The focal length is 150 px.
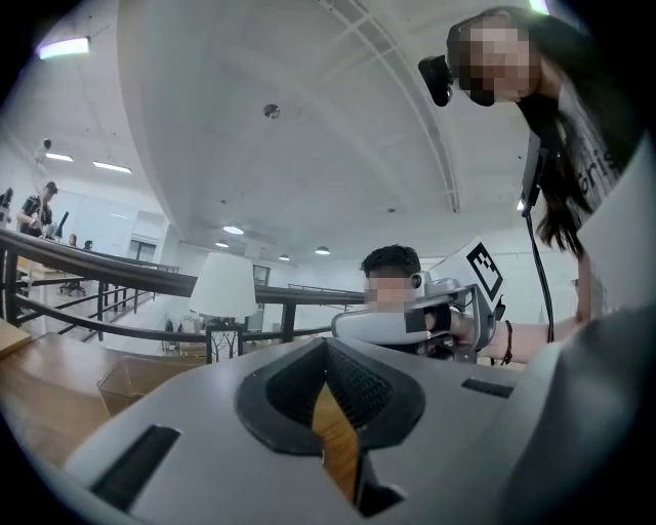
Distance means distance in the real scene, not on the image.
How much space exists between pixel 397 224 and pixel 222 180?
4512 millimetres

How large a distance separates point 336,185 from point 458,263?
10.982ft

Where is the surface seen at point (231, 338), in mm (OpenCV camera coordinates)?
(-290, 234, 401)

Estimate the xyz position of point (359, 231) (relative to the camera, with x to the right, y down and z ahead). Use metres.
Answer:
(1.008, -0.951, 4.617)

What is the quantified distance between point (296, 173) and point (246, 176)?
1.04m

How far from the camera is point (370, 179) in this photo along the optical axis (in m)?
2.88

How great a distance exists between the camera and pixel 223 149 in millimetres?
2051

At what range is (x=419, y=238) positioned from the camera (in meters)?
4.59

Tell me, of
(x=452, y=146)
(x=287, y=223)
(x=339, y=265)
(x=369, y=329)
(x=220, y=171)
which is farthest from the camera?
(x=339, y=265)

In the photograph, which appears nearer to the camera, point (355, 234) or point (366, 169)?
point (366, 169)

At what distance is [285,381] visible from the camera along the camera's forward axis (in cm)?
6.7

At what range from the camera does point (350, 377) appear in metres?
0.08

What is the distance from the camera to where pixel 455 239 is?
419.5cm

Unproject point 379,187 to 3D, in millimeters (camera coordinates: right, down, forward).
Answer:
(1145, -1612, 3028)

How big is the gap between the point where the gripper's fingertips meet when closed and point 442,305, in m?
0.10

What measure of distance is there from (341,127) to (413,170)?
161.3 centimetres

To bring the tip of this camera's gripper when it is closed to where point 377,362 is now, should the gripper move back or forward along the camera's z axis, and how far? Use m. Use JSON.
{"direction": "back", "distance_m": 0.043}

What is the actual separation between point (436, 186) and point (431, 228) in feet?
5.42

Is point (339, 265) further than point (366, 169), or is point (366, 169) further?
point (339, 265)

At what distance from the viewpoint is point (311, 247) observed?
569.4cm

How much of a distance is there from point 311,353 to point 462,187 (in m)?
4.30

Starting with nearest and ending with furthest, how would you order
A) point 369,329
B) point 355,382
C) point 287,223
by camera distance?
1. point 355,382
2. point 369,329
3. point 287,223

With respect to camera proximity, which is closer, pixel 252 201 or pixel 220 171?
pixel 220 171

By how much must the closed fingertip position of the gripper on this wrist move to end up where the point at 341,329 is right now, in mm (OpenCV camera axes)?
(5, 3, 13)

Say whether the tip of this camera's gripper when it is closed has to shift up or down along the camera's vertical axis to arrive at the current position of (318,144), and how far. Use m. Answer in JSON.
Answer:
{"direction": "up", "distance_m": 2.006}

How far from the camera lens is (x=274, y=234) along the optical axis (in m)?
4.87

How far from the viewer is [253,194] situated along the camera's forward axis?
3192 mm
